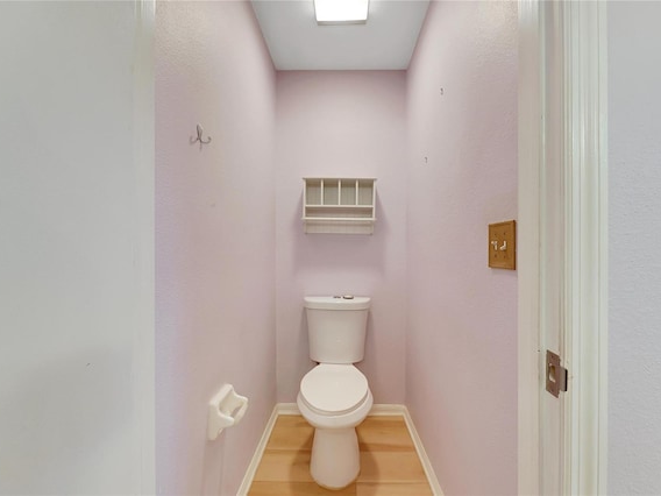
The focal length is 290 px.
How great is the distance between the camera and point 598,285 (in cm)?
45

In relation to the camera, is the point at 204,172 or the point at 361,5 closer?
the point at 204,172

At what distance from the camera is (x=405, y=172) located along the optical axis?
194 cm

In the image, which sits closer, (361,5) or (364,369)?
(361,5)

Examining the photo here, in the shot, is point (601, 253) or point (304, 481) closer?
point (601, 253)

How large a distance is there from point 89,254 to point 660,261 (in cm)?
85

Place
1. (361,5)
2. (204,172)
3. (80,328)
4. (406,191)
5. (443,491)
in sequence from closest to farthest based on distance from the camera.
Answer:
(80,328) → (204,172) → (443,491) → (361,5) → (406,191)

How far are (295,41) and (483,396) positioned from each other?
195 centimetres

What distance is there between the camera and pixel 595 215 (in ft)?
1.47

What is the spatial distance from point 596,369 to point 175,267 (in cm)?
90

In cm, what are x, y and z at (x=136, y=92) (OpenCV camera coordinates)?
(-28, -23, 43)

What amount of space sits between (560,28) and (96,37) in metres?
0.69

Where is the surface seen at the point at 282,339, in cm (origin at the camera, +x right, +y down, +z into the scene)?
(-32, 62, 196)

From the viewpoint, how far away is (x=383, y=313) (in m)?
1.94

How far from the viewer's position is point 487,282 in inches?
33.1

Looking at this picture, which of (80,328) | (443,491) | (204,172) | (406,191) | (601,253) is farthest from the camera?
(406,191)

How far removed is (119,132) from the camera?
1.31 ft

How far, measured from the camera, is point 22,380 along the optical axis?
1.00ft

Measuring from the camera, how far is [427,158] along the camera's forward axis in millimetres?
1458

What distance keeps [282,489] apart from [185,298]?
1.12m

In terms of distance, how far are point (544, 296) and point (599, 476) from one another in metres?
0.29

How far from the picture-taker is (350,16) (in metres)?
1.49

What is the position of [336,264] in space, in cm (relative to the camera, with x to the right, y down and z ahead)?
(5, 11, 195)
